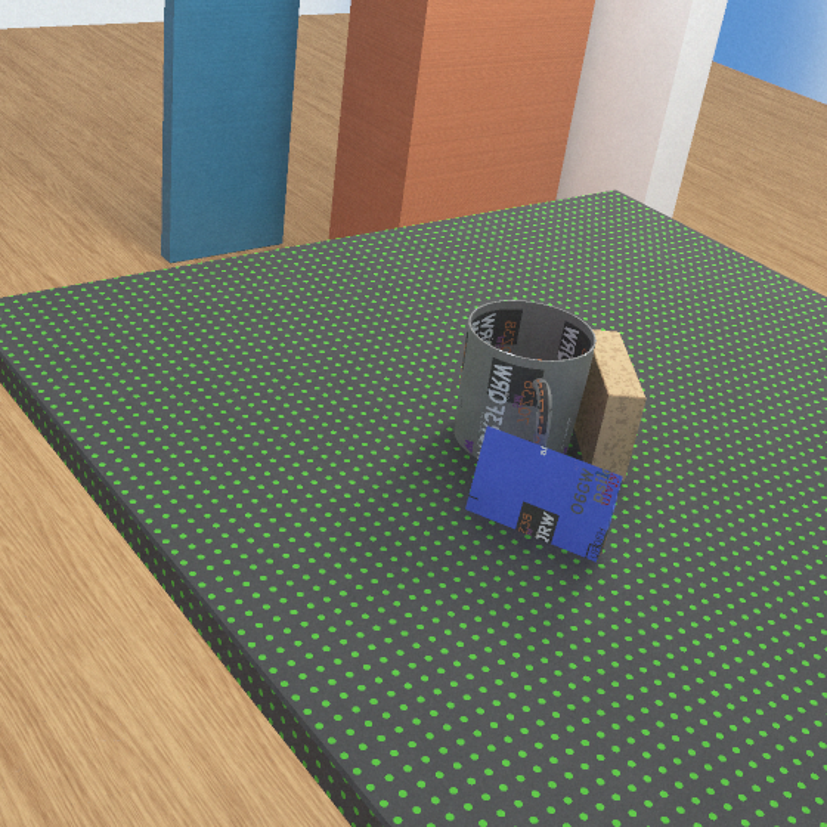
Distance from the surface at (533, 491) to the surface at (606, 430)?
about 3.6 in

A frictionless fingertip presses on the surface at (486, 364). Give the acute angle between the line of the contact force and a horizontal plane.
about 1°

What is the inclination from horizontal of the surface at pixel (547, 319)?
about 89°

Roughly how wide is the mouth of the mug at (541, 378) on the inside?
about 3.6 in

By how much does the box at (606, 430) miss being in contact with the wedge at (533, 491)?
about 3.1 in

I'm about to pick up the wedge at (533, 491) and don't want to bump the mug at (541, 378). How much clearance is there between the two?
about 0.9 in

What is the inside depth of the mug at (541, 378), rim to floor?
about 3.6 in

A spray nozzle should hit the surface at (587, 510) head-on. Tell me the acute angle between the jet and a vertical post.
about 78°

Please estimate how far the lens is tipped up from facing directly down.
about 59°

